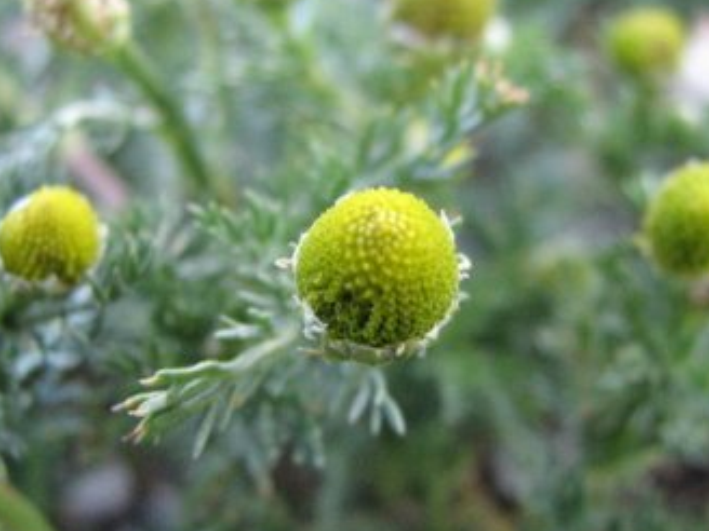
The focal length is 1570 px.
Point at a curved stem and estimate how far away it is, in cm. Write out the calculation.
Position in the image: (165, 113)
Edges: (124, 44), (212, 191)
Span in pixels = √((212 − 124)² + (191 − 44)²) = 171 px
True span ≈ 1.2 cm
Depth = focal length × true span ÷ span in pixels = 1570 × 1.2 ÷ 171 = 11.0 cm
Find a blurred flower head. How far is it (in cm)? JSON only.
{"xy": [701, 219], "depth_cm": 9.5}
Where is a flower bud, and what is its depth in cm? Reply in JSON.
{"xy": [379, 270], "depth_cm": 8.0}
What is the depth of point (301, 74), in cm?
11.2
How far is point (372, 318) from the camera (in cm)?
8.0
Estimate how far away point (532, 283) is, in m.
0.12
